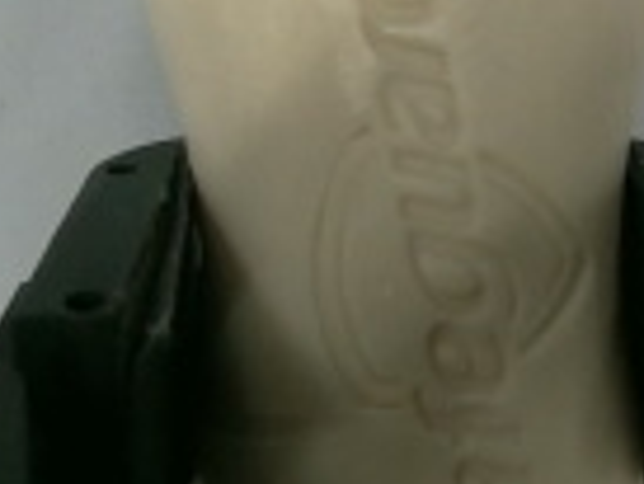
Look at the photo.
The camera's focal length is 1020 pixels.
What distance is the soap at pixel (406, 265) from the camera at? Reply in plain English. I'd estimate 0.084 m.
